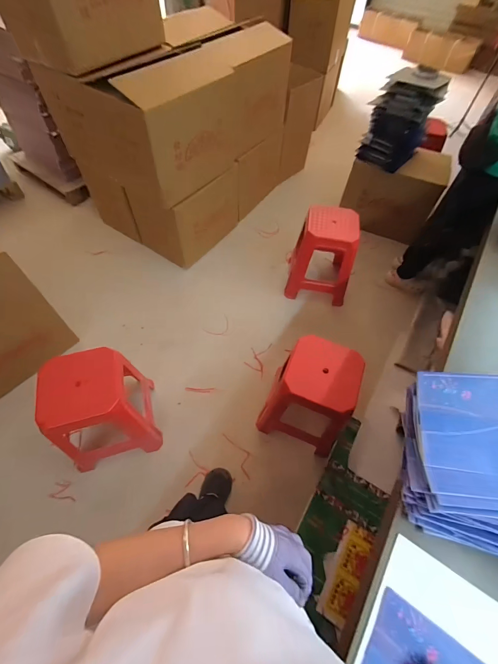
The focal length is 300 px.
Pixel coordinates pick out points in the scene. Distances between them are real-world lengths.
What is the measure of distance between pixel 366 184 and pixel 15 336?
248.6 centimetres

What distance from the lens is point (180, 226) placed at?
180.7 centimetres

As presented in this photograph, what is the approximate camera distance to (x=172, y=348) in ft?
5.670

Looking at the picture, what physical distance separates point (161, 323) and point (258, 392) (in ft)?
2.411

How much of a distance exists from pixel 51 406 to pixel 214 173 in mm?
1580

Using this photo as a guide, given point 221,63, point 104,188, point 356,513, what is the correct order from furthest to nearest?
point 104,188, point 221,63, point 356,513

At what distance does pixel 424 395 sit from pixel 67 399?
3.682 feet

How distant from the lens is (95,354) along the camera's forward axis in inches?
43.53

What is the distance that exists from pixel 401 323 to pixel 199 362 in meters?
1.226

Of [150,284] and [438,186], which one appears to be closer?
[150,284]

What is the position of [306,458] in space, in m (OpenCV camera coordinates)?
(0.267, 0.586, 1.375)

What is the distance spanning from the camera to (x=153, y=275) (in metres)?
1.983

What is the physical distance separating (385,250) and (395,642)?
210.5 centimetres

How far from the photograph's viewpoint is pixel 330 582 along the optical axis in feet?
3.855

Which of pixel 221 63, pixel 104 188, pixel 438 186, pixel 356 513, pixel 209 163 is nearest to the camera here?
pixel 356 513

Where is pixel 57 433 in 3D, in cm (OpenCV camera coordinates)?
(-69.0, 36.7, 107.2)

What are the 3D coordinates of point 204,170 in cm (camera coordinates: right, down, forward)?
(-26.4, -95.8, 176.0)

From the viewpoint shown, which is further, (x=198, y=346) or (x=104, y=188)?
(x=104, y=188)

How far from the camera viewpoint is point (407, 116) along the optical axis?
6.252ft

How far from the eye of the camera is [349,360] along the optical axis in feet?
3.802

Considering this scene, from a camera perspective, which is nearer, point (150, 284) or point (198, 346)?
point (198, 346)

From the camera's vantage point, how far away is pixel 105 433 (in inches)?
53.79

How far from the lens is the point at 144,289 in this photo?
1903mm
